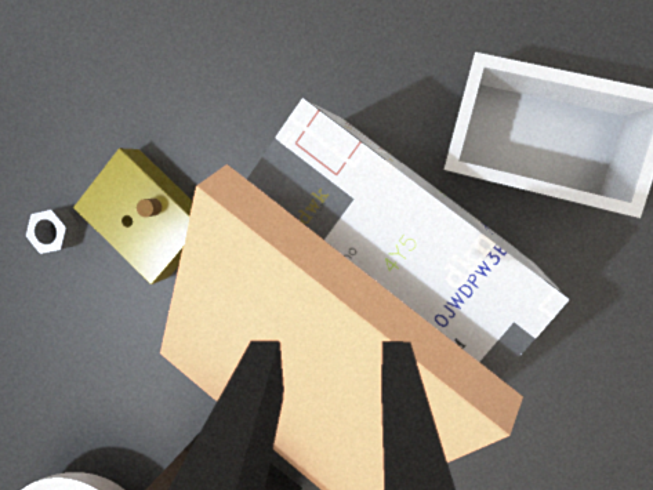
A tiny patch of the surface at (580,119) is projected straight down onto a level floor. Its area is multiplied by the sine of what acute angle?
90 deg
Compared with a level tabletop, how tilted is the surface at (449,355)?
53 deg
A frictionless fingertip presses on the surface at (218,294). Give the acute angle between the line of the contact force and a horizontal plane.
53 deg
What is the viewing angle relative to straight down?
16 deg
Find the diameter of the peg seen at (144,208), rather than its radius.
1.1 centimetres
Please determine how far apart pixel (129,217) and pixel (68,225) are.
4.6 centimetres
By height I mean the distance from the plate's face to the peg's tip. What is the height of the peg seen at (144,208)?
0.9 centimetres
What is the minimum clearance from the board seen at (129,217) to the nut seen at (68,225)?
1.7 centimetres
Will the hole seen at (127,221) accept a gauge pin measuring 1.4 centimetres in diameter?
no
